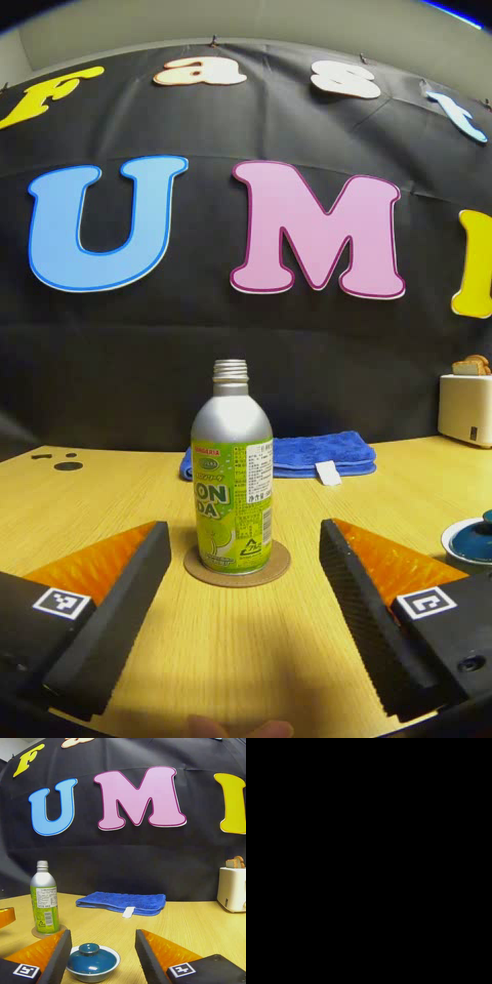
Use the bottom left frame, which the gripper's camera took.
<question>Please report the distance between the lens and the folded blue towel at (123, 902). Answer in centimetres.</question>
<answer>61.5 centimetres, roughly.</answer>
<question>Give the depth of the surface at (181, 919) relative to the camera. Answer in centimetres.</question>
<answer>Maybe 43.1 centimetres.</answer>
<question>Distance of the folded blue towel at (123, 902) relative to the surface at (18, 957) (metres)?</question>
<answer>Looks like 0.565 metres.</answer>
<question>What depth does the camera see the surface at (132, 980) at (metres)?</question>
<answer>Somewhere near 0.160 metres.</answer>
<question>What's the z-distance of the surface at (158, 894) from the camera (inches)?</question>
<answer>It's 26.6 inches away.</answer>
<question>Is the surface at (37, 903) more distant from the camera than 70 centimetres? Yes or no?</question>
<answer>no</answer>
